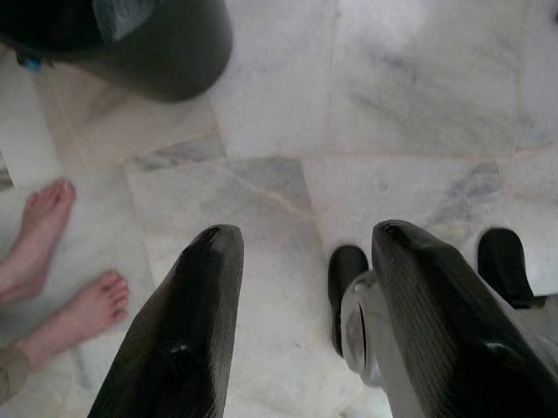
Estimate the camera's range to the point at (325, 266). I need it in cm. 65.1 centimetres
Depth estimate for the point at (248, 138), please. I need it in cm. 66.5 centimetres
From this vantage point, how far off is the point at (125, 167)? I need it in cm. 69.5 centimetres
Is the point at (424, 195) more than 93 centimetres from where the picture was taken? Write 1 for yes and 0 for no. 0
